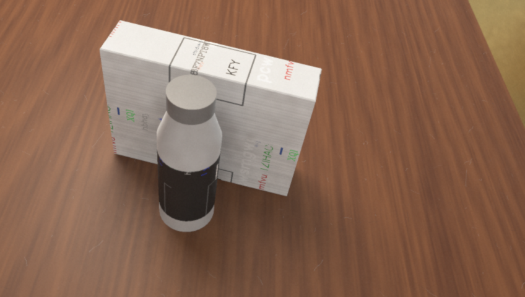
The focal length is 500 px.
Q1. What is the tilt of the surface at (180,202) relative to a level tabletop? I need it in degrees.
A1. 90

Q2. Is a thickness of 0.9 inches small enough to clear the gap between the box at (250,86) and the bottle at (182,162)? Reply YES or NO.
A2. NO

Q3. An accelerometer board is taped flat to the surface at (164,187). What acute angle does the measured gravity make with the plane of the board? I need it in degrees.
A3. 0

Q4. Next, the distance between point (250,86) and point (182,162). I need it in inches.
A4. 2.6

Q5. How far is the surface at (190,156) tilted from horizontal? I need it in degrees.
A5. 72

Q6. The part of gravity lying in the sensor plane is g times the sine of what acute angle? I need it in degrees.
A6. 41

